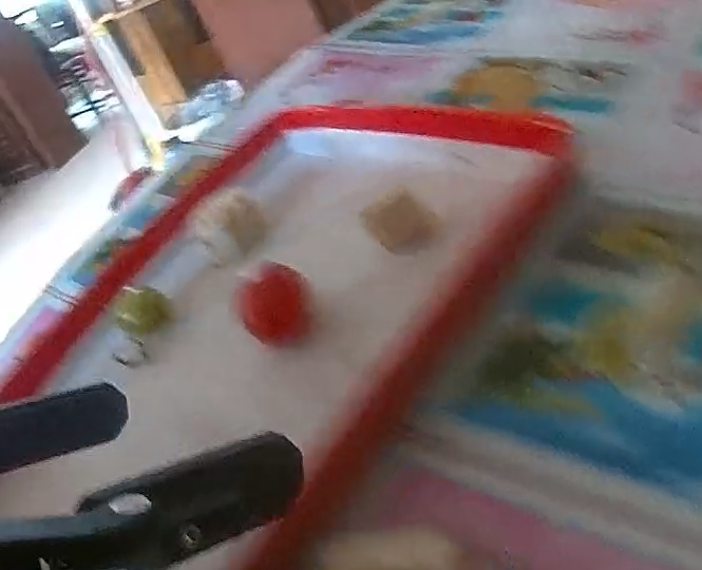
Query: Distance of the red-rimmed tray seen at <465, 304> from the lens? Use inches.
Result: 8.6 inches from the camera.
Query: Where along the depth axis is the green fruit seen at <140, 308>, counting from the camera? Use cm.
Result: Approximately 30.0 centimeters.
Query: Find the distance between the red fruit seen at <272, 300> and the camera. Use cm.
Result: Around 25.2 centimeters.
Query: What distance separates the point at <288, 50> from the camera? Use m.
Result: The point at <288, 50> sits about 1.599 meters away.
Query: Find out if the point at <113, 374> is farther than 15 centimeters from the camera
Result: yes
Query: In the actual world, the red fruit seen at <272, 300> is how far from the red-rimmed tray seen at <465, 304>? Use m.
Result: roughly 0.076 meters
